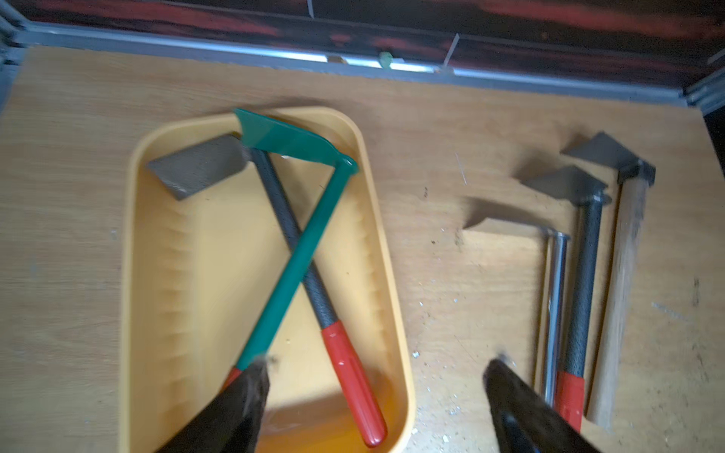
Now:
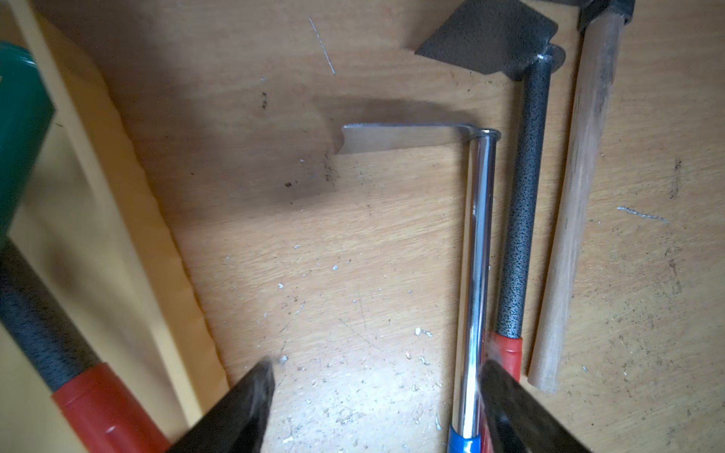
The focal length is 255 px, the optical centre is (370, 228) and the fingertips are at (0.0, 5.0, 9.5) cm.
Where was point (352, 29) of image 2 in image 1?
[478, 162]
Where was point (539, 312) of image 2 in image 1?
[595, 367]
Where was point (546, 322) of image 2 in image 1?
[601, 374]
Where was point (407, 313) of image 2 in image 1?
[499, 344]
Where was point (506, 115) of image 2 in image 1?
[571, 226]
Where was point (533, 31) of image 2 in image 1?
[593, 185]
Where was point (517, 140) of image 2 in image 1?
[580, 243]
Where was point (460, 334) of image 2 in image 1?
[538, 368]
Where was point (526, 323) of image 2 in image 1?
[586, 372]
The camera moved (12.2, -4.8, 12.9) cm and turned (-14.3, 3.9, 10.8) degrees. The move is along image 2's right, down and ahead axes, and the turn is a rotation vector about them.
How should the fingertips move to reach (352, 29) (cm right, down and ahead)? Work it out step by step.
Match in image 1: (478, 162)
Lens distortion: small
Corrected for the turn = (478, 162) rotated by (14.3, -3.9, -10.8) degrees = (447, 71)
Parallax in x = 447 - 352 = 95 px
Pixels from centre = 447 - 370 = 77 px
Depth = (focal length · move right - pixels from centre · move ahead) / parallax = (255 · 12.2 - 77 · 12.9) / 95 = (3111 - 993.3) / 95 = 2117.7 / 95 = 22.3 cm
Right of the camera ≈ -1.6 cm
Down from the camera ≈ -16.4 cm
From the fingertips = (right, down, depth) - fingertips = (-1.6, -16.4, 22.3) - (0.0, 5.0, 9.5) = (-1.6, -21.4, 12.8) cm
Between the fingers? no
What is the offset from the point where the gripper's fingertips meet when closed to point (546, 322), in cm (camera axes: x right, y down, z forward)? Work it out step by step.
Match in image 1: (601, 374)
Lens distortion: small, but non-square pixels can throw off triangulation
Depth by eye ≈ 22.9 cm
Right of the camera ≈ 15.9 cm
Down from the camera ≈ 7.9 cm
From the fingertips = (right, down, depth) - fingertips = (15.9, 7.9, 22.9) - (0.0, 5.0, 9.5) = (15.9, 2.9, 13.4) cm
Between the fingers? no
